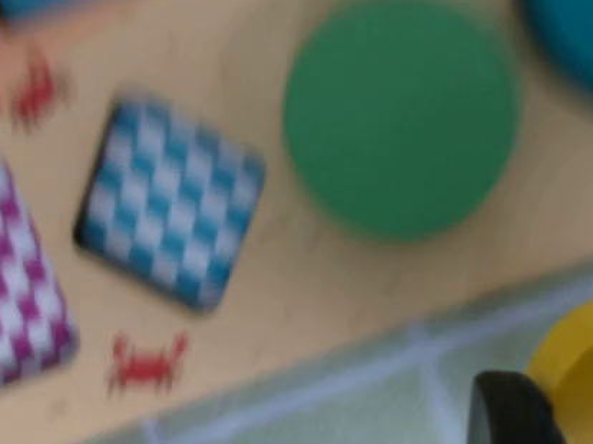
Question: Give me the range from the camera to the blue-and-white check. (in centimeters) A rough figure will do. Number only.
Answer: 13

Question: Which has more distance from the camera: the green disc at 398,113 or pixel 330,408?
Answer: pixel 330,408

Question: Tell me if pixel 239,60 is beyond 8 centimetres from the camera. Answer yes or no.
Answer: Yes.

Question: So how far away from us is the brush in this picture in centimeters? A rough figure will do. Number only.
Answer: Can't see any brush.

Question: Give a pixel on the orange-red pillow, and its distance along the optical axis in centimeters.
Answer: Not found.

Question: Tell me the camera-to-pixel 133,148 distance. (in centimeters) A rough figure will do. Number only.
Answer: 13

